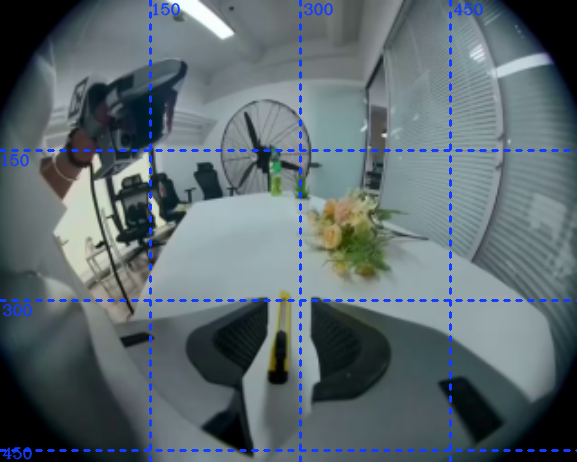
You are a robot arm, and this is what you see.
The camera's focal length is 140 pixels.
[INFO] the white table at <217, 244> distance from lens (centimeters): 27.2
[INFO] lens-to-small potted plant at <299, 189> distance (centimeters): 42.8
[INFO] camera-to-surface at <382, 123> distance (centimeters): 179.7
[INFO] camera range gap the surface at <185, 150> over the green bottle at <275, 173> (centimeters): 146.0
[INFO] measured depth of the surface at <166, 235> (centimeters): 185.7
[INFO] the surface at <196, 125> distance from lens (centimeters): 205.3
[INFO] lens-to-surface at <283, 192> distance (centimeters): 84.7
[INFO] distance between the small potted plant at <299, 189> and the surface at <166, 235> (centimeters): 258.9
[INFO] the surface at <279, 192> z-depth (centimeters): 72.9
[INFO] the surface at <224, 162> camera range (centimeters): 103.9
